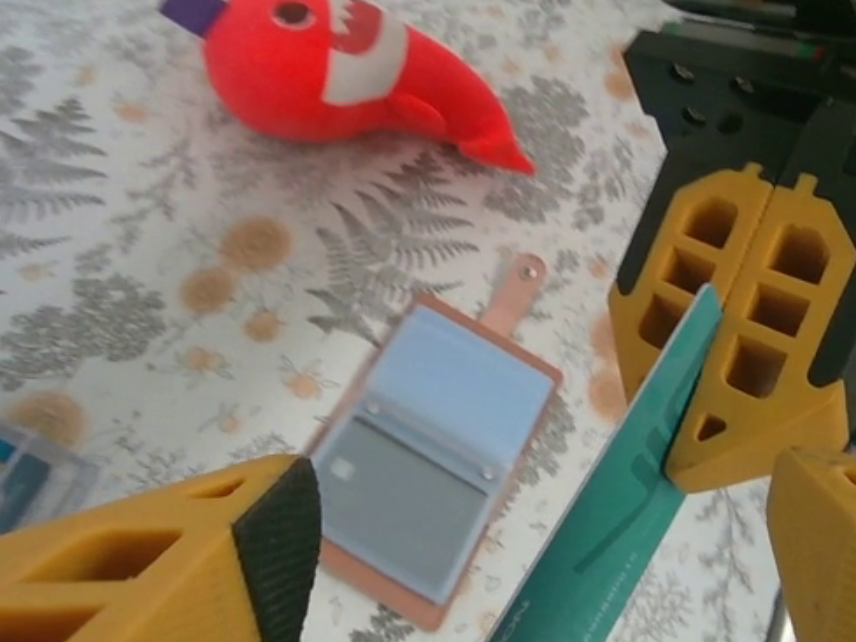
> If the true camera distance of the teal card located at (x=649, y=500) were mistakenly recorded as the distance of the red plush fish located at (x=327, y=71), would the recorded value for the red plush fish located at (x=327, y=71) be too low or too high?
too low
> In a depth map from this camera where larger values mean farther, would the teal card located at (x=649, y=500) have a smaller value than the blue block located at (x=13, y=455)?
yes
> If the red plush fish located at (x=327, y=71) started tipping sideways toward the teal card located at (x=649, y=500), which side of the red plush fish located at (x=327, y=71), right or left as the camera sees it, would need a brace?
right
> If something is placed just left of the blue block located at (x=13, y=455) in the picture, is it on the side of the blue block located at (x=13, y=455) that faces the red plush fish located at (x=327, y=71)?
no
> In standard image coordinates, where y grows downward, which of the teal card located at (x=649, y=500) or the red plush fish located at (x=327, y=71) has the larger y value?
the teal card
> If the camera were centred on the teal card located at (x=649, y=500) and should pan to centre the blue block located at (x=13, y=455), which pan direction would be an error, left or right?
right
